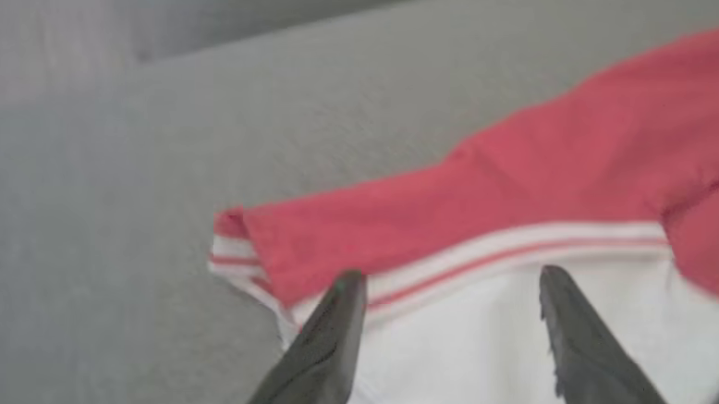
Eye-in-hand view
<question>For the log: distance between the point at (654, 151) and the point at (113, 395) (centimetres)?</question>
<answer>The distance is about 26.5cm.</answer>
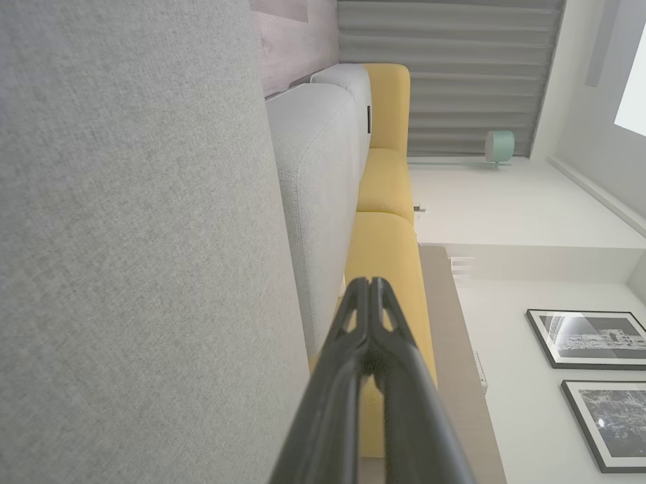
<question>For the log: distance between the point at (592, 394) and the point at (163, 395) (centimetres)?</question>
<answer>The distance is about 180.2cm.</answer>
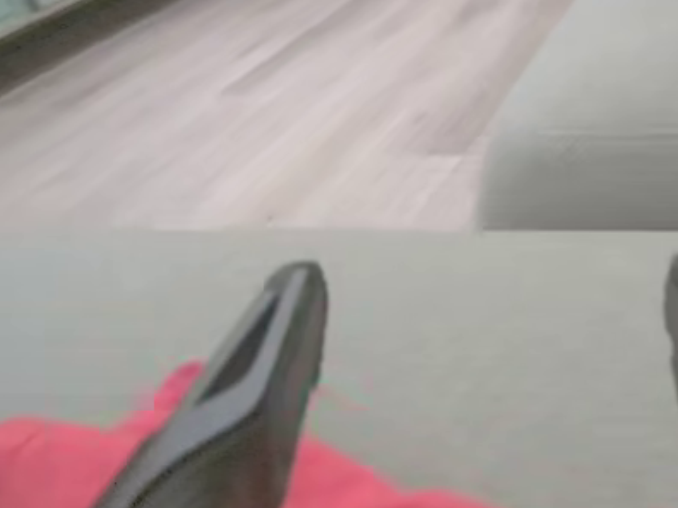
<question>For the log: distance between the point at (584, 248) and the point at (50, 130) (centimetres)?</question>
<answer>The distance is about 185.6cm.</answer>
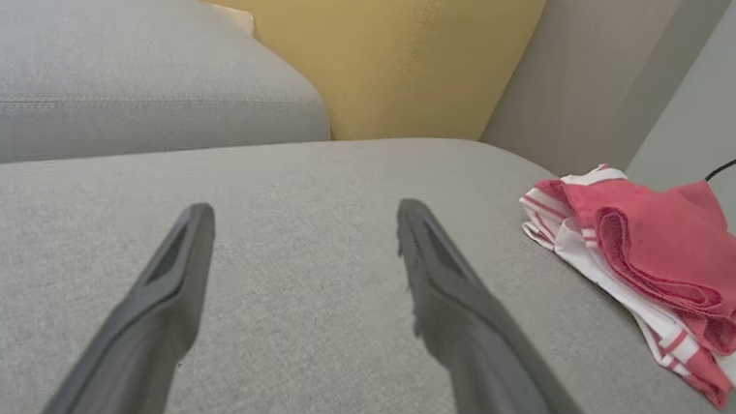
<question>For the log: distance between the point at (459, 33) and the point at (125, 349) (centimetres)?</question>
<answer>The distance is about 71.6cm.</answer>
